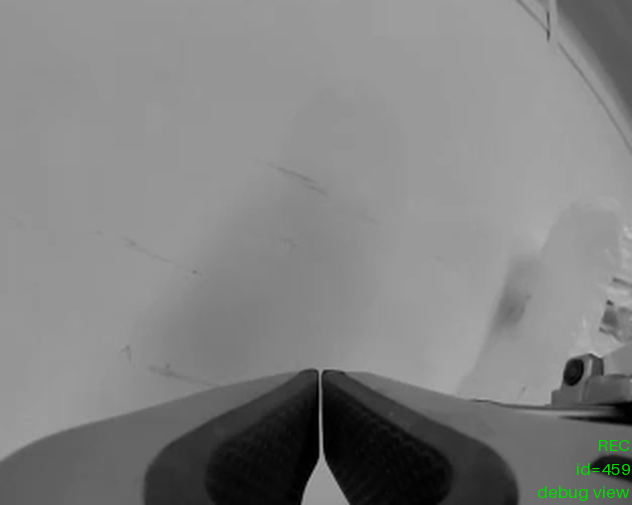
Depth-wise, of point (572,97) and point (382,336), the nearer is point (382,336).
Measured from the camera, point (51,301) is 28 centimeters away.
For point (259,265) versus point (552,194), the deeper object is point (552,194).
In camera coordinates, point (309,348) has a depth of 40 centimeters.
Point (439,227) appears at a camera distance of 48 centimeters.
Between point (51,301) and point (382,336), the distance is 43 centimeters.
